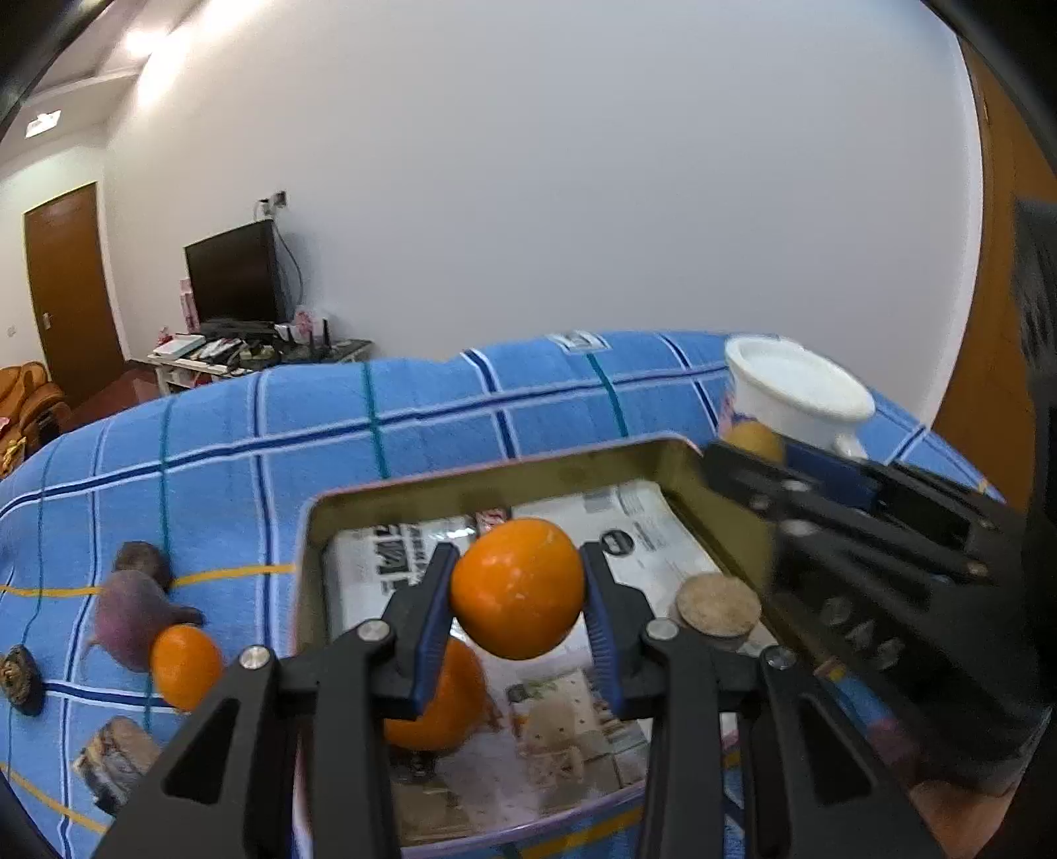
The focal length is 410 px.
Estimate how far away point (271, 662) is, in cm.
6.2
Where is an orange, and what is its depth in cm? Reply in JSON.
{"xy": [519, 579], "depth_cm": 9.0}
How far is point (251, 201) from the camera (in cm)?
125.0
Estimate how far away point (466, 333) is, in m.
1.289
